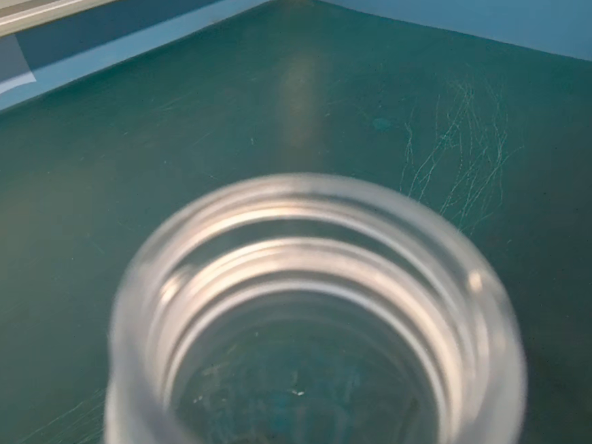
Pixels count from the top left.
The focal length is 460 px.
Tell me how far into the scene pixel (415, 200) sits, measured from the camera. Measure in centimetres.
29.0 centimetres.
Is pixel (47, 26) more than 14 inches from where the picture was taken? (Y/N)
Y.
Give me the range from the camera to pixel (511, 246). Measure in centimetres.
26.3 centimetres.
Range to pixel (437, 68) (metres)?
0.412 metres.
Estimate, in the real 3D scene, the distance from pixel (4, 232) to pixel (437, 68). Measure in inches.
14.3 inches.
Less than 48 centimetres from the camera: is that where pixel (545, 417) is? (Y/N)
Y.
